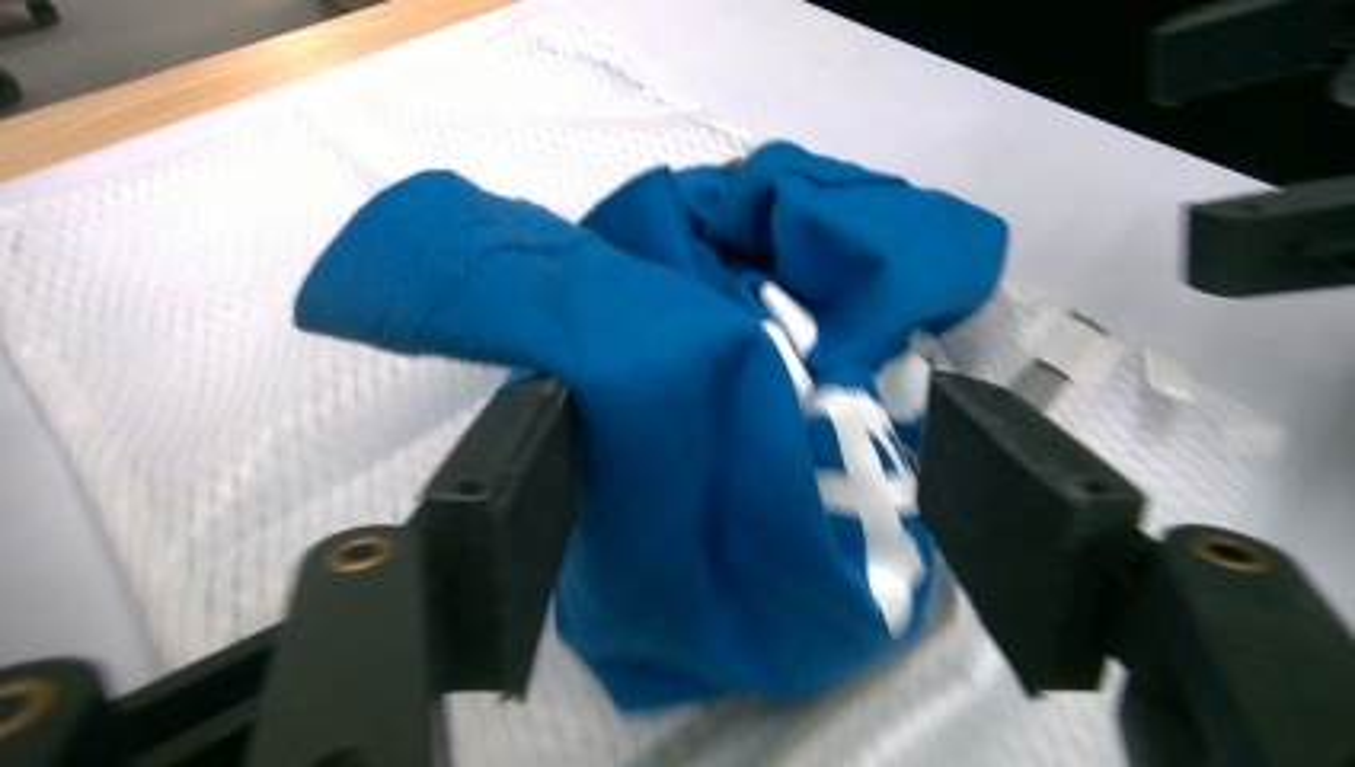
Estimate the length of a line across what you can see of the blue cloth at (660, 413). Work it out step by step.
Real size ≈ 12.0 cm
Edge pixels: (645, 175), (679, 702)
Size in the image = √((679 − 645)² + (702 − 175)²) = 528 px
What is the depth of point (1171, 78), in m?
0.209
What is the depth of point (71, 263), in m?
0.252
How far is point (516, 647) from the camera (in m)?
0.074
